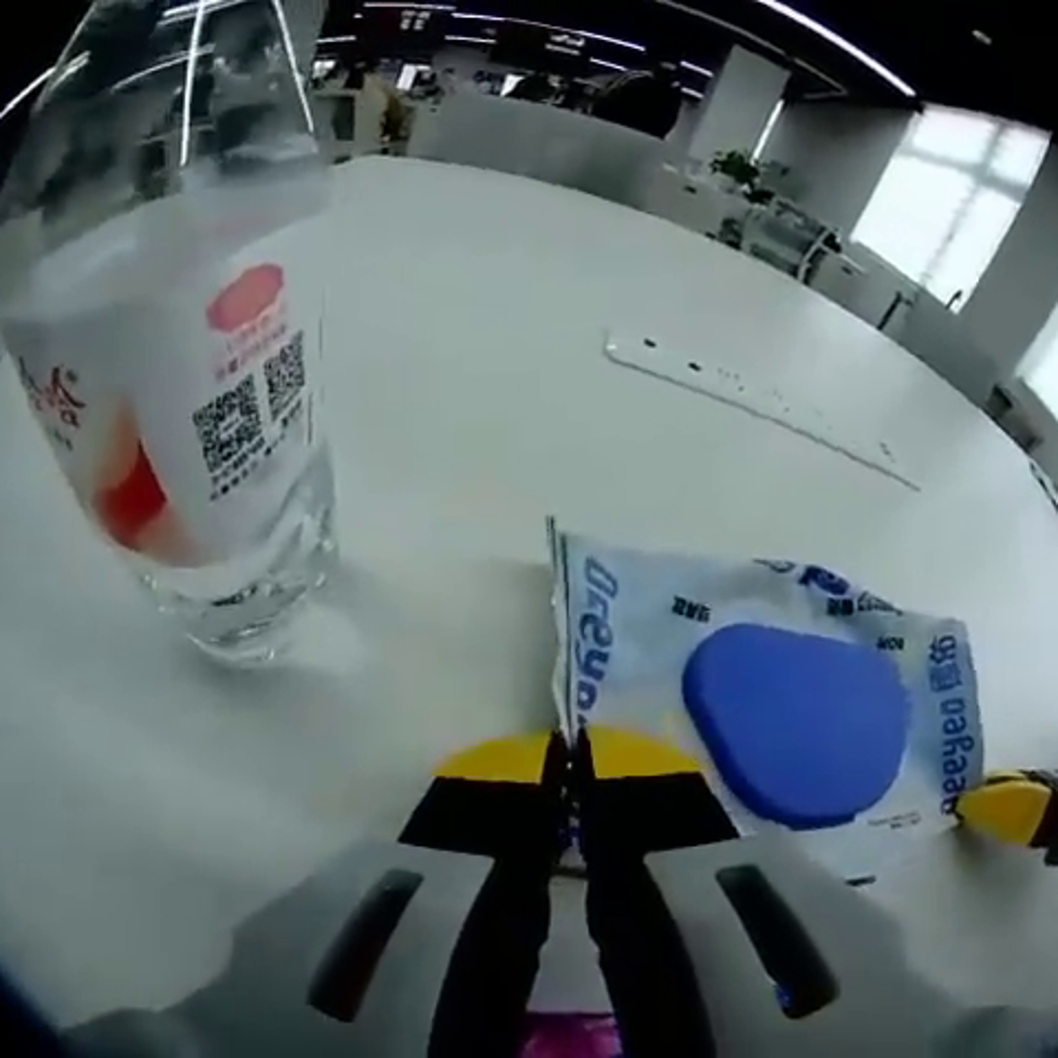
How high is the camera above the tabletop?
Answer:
The camera is at 12.9 centimetres.
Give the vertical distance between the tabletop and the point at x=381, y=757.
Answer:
It's 0.0 centimetres up.
